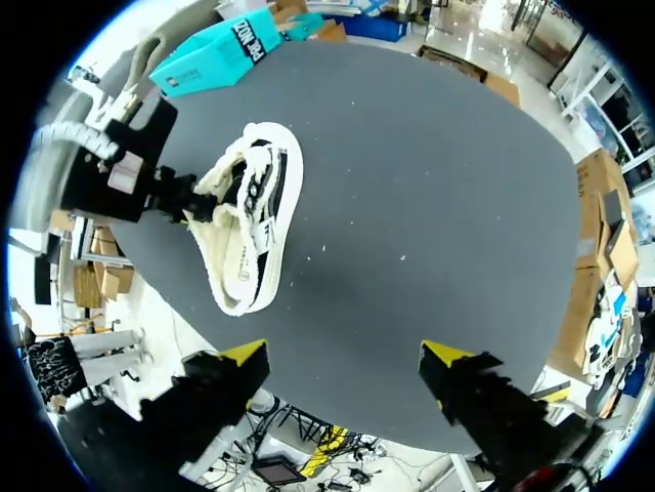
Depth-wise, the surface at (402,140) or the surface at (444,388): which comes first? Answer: The surface at (444,388).
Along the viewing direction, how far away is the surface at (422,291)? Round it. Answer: Around 10 inches.
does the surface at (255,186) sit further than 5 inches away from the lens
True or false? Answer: True.
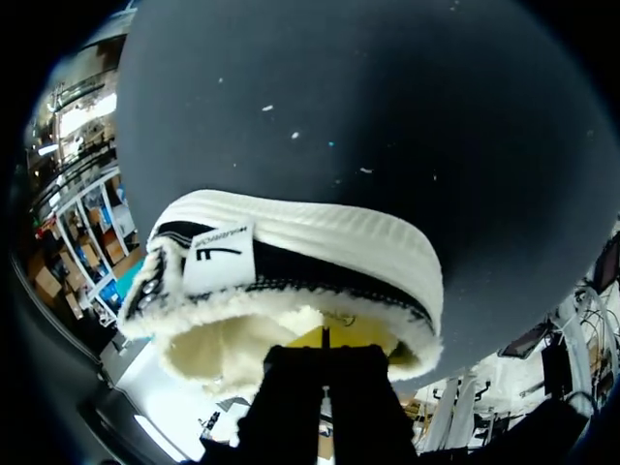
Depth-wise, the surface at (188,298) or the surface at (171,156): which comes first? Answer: The surface at (188,298).
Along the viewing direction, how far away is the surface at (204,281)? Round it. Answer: Around 3 inches.
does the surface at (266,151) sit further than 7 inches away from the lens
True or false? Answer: False.
